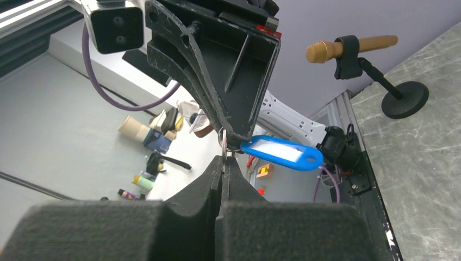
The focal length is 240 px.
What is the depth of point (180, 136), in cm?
311.0
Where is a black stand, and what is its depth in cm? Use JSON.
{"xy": [407, 96], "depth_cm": 60.1}
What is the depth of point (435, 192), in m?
0.456
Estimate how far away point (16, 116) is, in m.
2.362
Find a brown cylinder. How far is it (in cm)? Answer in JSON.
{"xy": [324, 51], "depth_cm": 51.4}
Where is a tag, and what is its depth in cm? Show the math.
Pixel: (293, 155)
Edges: (244, 143), (322, 163)
Span in pixels = √((322 - 244)² + (163 - 143)²) = 81 px
Physical span ≈ 4.5 cm
Depth = focal length × physical span / span in pixels = 240 × 4.5 / 81 = 13.3 cm
